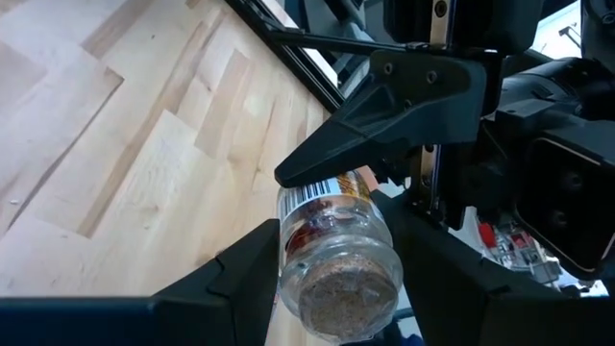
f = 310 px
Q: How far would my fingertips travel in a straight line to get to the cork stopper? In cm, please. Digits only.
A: 3.1
